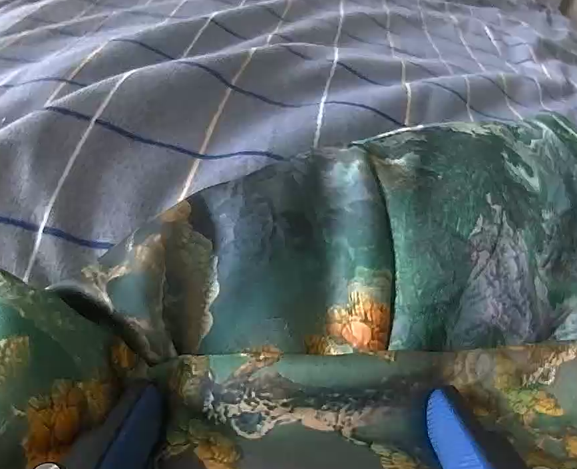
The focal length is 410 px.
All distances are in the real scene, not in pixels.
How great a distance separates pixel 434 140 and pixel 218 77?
0.367ft

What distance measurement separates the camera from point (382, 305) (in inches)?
4.44

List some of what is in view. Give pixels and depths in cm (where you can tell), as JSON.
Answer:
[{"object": "large green silky garment", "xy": [461, 258]}, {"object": "blue checked cover", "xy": [175, 65], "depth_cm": 18.9}]

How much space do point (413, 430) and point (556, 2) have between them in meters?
1.98

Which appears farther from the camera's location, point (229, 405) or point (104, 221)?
point (104, 221)

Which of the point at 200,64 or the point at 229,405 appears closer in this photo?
the point at 229,405

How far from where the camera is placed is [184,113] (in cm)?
17.7

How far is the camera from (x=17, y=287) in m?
0.09

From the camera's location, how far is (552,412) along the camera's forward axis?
92 mm

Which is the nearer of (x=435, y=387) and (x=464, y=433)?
(x=464, y=433)

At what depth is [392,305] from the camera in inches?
4.45

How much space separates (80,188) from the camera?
0.463 feet

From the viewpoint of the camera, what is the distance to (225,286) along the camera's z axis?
0.383 ft

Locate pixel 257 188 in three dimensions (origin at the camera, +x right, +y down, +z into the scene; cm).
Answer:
(-1.0, -1.5, 13.0)

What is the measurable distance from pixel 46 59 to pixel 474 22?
509 mm

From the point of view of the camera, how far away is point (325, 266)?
0.12m

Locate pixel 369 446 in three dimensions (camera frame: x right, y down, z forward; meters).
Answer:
(0.020, 0.051, 0.090)

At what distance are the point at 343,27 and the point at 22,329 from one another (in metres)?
0.32
